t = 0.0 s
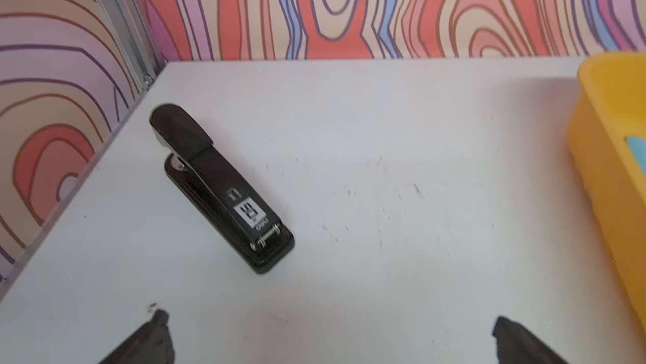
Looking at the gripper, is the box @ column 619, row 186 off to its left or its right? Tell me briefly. Right, judging by the image.
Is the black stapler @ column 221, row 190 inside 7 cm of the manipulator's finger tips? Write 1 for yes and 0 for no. 0
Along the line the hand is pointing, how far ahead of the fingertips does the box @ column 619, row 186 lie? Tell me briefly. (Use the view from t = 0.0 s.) Approx. 12.7 cm.
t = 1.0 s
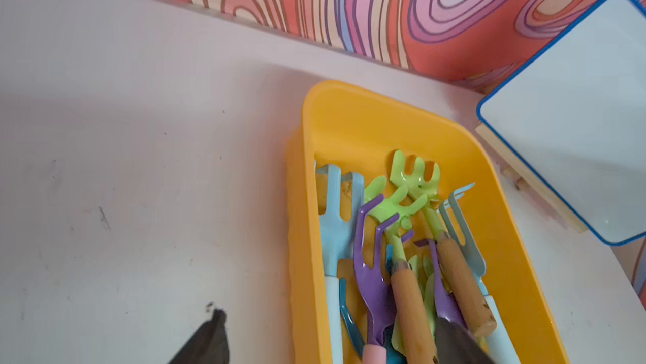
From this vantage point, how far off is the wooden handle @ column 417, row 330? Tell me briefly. I'd estimate 26.2 cm.
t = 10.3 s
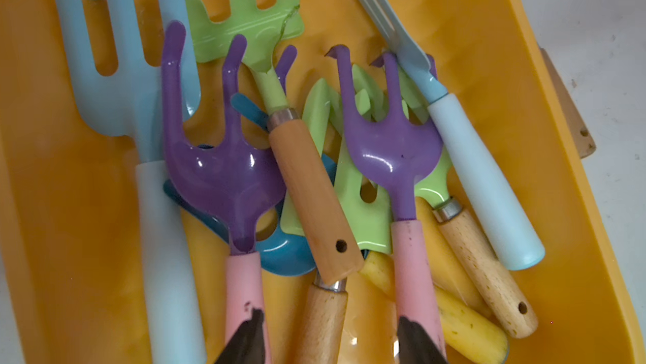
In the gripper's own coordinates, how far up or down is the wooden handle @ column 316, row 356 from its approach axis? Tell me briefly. Around 8.7 cm down, I think.
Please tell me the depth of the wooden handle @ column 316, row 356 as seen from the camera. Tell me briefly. Approximately 18.3 cm.
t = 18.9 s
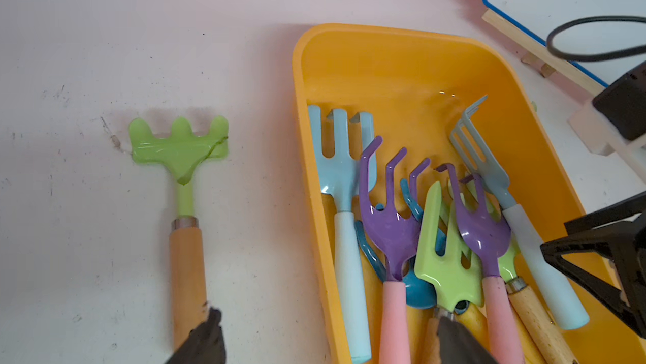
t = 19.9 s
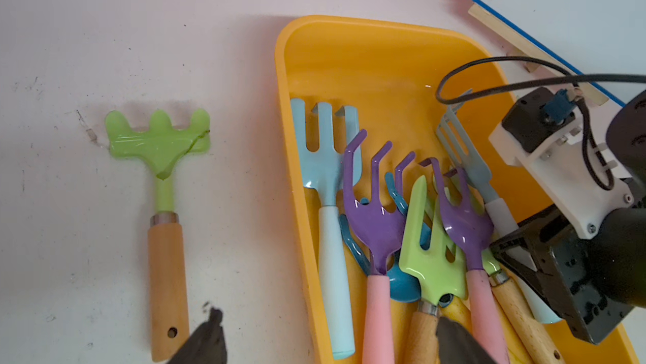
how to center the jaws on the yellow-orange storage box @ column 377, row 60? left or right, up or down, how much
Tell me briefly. I'd say 5.3 cm to the right and 0.3 cm up.
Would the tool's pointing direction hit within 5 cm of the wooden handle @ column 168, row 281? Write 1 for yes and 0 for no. 0
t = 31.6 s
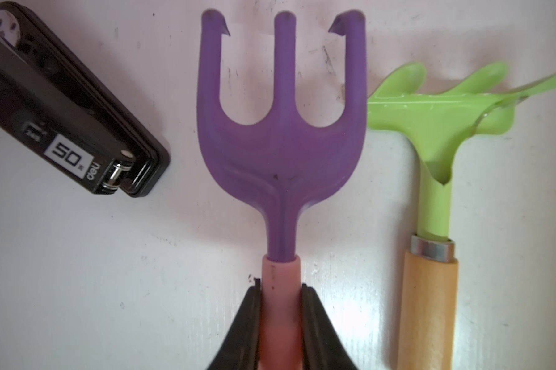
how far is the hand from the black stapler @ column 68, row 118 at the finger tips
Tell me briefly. Around 13.1 cm to the black stapler @ column 68, row 118.
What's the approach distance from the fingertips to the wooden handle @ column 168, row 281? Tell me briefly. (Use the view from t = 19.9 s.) About 10.1 cm, forward only.
